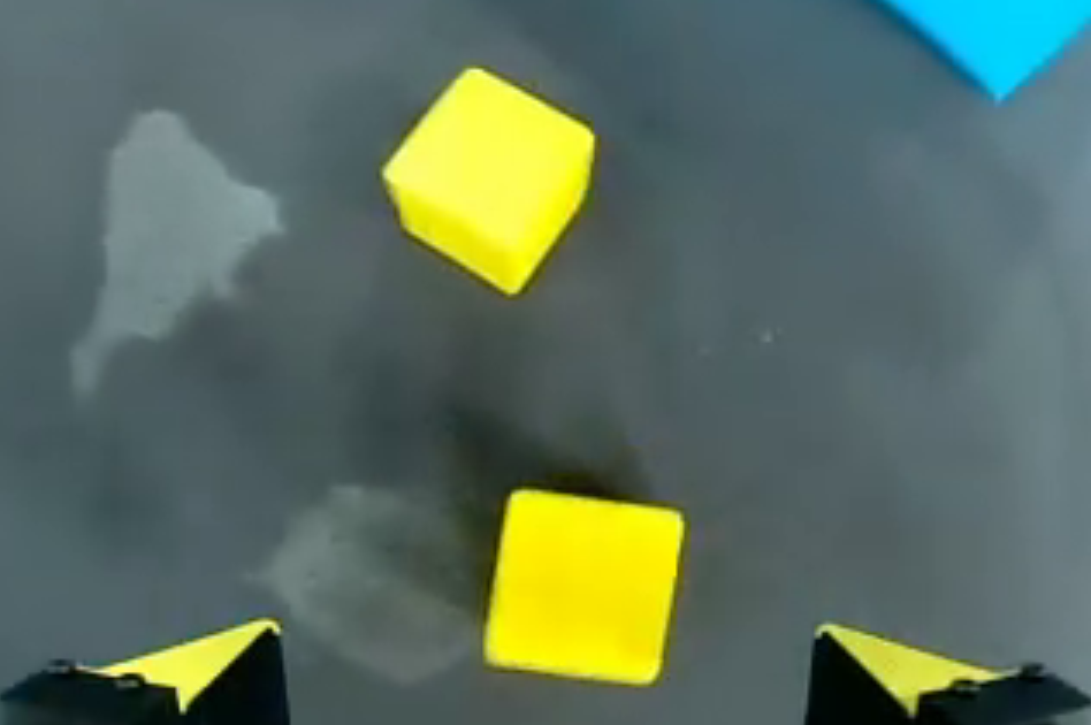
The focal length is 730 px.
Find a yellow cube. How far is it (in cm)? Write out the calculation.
Location: (585, 564)
Opposite edges: (494, 573), (672, 601)
Span in the image = sqrt((672 - 494)**2 + (601 - 573)**2) = 180 px
True span ~ 3.1 cm
Depth = focal length * true span / span in the image = 730 * 3.1 / 180 = 12.6 cm
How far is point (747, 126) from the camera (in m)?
0.17
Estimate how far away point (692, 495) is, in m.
0.15
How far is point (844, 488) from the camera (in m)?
0.15
